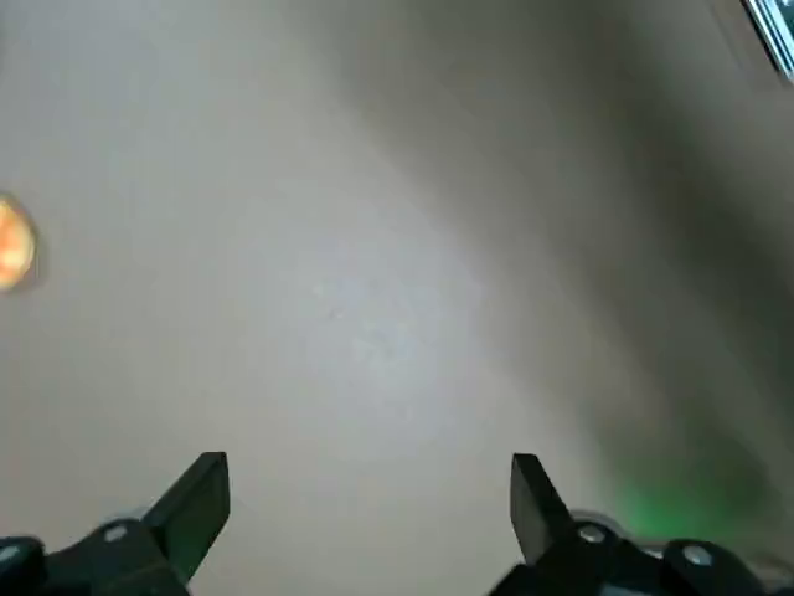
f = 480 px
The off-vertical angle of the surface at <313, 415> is 90 deg.
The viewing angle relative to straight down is 16 deg.
